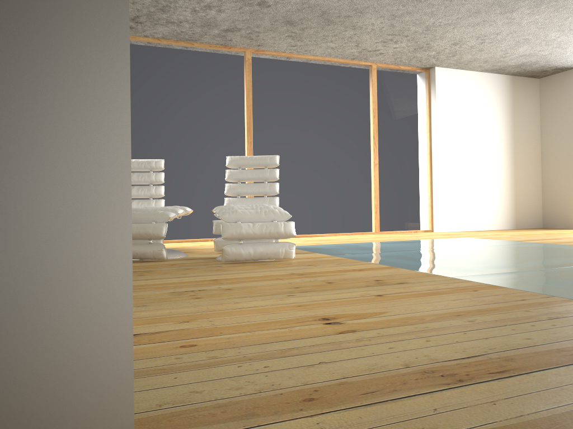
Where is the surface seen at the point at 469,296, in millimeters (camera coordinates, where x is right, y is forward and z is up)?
(814, 2202, -432)

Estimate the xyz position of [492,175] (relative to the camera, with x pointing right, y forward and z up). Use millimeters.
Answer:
(3205, 7711, 382)

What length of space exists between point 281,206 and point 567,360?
528cm

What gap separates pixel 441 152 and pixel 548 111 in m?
2.14

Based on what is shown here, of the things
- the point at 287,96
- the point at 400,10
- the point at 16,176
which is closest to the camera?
the point at 16,176

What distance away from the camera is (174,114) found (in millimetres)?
5996

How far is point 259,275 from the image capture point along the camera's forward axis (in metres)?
3.00

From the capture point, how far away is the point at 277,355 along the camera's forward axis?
138cm

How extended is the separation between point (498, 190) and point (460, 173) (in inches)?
31.0

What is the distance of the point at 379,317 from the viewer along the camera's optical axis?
5.99 feet

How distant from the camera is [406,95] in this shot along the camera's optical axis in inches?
287

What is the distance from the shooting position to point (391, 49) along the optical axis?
21.2 ft

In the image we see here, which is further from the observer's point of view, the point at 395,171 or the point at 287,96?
the point at 395,171

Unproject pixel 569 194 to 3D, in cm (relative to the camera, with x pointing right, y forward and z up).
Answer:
(436, 765, 8)

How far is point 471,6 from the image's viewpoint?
5.12 metres

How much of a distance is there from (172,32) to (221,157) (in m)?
1.57

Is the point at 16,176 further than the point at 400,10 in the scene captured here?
No

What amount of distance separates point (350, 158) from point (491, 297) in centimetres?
484

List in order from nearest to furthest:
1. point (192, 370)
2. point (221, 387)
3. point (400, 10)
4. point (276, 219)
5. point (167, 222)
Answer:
point (221, 387)
point (192, 370)
point (276, 219)
point (400, 10)
point (167, 222)

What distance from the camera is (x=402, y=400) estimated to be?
105 centimetres

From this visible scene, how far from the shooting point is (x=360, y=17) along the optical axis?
535 centimetres

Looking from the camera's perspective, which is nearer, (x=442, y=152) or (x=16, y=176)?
(x=16, y=176)

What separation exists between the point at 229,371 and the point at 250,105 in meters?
5.37
